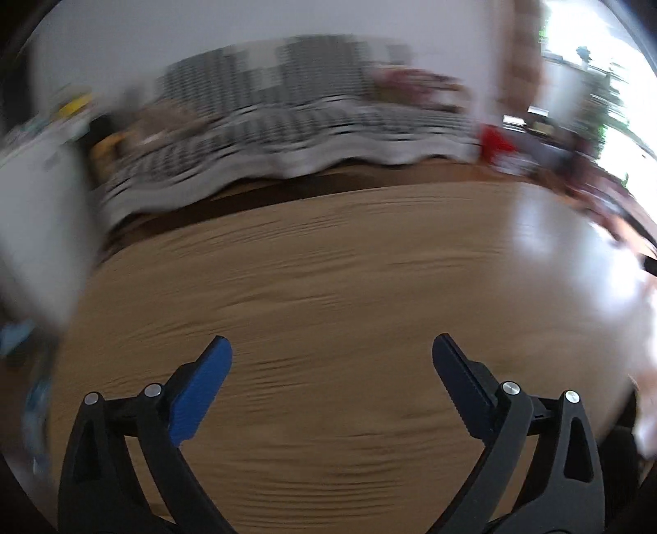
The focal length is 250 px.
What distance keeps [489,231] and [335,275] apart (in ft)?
0.92

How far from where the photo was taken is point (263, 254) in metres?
0.35

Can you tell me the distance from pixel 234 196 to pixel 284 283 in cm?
68.4

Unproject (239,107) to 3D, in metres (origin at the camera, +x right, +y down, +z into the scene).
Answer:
(-0.469, -0.827, 1.051)

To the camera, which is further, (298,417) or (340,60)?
(340,60)

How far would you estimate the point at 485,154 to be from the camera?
1835mm

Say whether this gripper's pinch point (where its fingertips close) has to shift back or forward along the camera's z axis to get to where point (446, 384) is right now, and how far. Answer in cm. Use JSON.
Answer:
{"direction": "back", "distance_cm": 4.0}

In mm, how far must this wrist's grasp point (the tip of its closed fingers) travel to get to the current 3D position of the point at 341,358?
114

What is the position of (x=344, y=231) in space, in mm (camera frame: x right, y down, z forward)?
(21, -55, 375)

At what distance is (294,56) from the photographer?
1.00 metres

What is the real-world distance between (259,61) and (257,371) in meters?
1.44

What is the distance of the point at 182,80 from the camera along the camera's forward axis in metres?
0.89

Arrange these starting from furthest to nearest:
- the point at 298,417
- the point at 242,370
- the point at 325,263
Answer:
1. the point at 325,263
2. the point at 242,370
3. the point at 298,417

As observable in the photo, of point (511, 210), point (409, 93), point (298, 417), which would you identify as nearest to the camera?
point (298, 417)

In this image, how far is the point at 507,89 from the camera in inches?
56.94

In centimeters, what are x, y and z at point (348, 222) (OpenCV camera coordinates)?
(2.8, -7.0, 39.0)

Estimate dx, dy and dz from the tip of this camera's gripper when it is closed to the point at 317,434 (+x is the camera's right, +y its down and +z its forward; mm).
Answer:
(-10, 106, 48)

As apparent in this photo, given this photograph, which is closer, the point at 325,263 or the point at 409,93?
the point at 325,263

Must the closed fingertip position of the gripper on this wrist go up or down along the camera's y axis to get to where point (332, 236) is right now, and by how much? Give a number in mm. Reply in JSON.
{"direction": "up", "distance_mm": 81}

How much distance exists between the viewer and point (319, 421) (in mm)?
187

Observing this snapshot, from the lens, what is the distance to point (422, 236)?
36.0cm

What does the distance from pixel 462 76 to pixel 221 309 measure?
2322mm

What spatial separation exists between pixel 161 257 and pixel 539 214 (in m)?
0.76

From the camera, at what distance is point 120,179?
0.68m

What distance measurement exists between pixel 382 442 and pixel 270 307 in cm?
18.5

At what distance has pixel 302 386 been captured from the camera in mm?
212

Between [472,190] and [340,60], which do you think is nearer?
[472,190]
